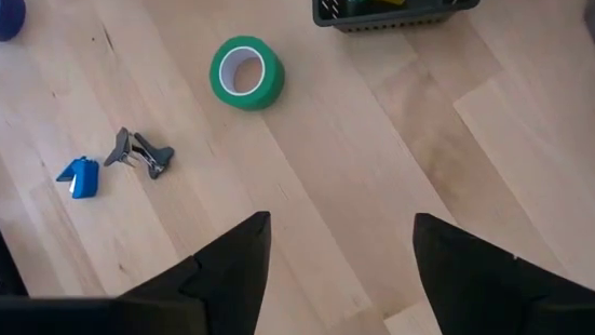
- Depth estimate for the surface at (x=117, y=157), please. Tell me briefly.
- It's 311 mm away.
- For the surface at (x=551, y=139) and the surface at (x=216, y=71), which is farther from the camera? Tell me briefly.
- The surface at (x=216, y=71) is farther.
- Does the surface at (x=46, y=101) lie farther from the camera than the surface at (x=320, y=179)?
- Yes.
